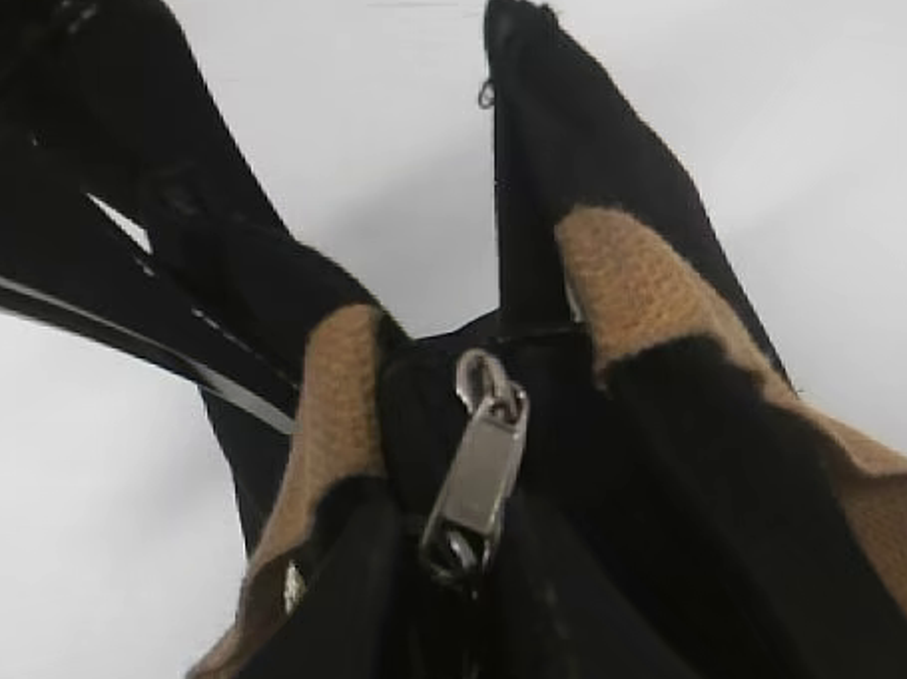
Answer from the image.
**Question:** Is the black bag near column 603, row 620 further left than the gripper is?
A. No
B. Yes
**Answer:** A

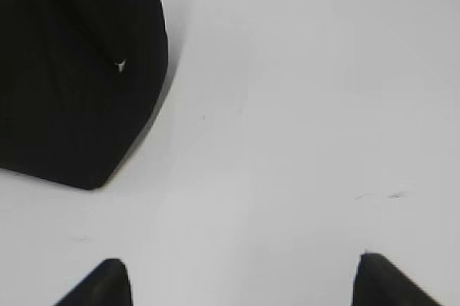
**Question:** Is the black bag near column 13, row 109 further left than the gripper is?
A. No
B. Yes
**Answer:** B

